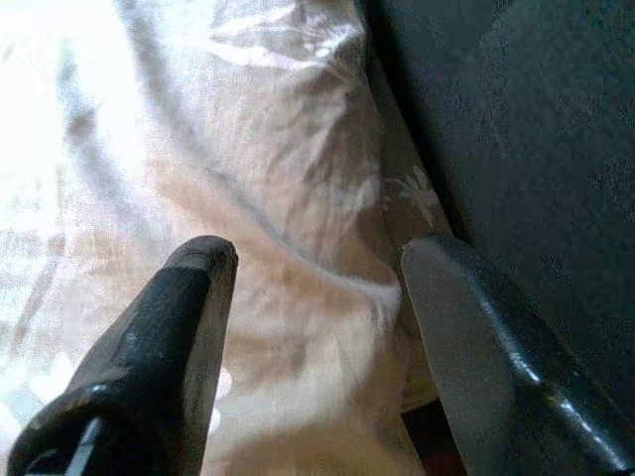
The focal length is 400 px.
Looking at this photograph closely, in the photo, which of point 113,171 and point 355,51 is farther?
point 355,51

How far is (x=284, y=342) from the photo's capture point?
17.7 centimetres

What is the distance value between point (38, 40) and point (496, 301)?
0.328 metres

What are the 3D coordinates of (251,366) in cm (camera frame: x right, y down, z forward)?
(-2.8, 5.8, 17.2)

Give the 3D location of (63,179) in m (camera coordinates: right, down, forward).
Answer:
(-0.136, -0.028, 0.213)

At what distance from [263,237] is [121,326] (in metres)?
0.135

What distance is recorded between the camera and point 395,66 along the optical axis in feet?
1.295

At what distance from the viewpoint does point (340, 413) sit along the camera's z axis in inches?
6.69

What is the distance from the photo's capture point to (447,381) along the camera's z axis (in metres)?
0.080

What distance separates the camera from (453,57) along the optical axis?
29.5 centimetres

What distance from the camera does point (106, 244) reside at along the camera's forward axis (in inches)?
7.73

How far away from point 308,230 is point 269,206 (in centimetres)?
2.3

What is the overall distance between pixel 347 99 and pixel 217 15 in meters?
0.110

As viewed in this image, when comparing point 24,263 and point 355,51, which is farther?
point 355,51

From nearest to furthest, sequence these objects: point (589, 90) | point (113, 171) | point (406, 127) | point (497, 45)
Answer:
point (589, 90) → point (113, 171) → point (497, 45) → point (406, 127)

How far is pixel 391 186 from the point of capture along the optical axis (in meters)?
0.366

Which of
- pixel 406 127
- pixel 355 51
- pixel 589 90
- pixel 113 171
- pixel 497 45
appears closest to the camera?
pixel 589 90

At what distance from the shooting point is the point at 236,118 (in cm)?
23.1

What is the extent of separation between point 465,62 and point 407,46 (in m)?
0.099

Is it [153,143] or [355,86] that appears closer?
[153,143]

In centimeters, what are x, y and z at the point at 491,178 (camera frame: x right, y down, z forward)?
(12.3, -3.7, 27.6)

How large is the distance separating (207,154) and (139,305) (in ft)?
0.540

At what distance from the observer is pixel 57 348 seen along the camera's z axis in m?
0.178
